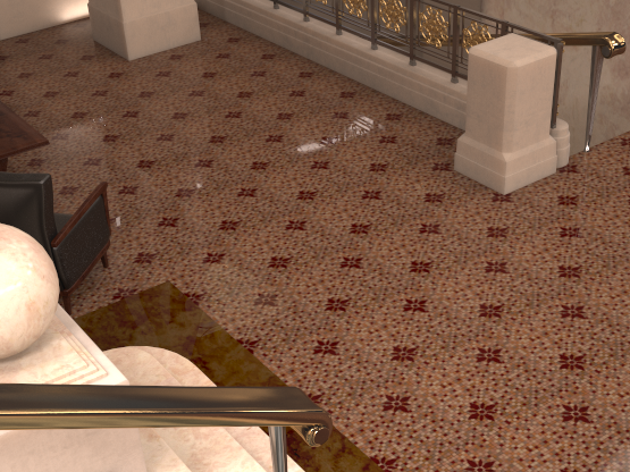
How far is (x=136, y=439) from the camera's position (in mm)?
3590

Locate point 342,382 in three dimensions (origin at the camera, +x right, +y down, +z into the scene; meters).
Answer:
(0.13, 0.69, 4.66)

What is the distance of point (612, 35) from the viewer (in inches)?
241

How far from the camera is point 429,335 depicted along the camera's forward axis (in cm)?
494

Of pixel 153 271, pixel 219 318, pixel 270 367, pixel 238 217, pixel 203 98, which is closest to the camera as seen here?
pixel 270 367

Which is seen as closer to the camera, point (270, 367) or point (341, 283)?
point (270, 367)

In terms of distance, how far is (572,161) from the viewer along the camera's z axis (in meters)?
6.45

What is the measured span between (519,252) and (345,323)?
1145 mm

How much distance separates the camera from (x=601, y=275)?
5.33m

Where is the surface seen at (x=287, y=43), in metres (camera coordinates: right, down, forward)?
(-0.23, -1.59, 8.43)

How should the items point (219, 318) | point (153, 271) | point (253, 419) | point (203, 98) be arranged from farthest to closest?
point (203, 98)
point (153, 271)
point (219, 318)
point (253, 419)

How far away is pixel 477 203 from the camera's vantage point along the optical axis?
19.9 ft

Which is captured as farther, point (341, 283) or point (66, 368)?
point (341, 283)

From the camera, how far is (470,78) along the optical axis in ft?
19.9

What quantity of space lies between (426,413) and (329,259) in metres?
1.39

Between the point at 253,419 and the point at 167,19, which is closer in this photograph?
the point at 253,419

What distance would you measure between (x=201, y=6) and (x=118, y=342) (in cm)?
519

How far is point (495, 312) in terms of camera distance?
5.08 m

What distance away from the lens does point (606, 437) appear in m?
4.26

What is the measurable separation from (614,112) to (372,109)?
4.98 metres

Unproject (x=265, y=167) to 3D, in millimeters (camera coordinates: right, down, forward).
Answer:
(-331, -449, 6618)

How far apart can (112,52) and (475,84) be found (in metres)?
3.78

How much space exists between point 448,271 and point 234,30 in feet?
14.1
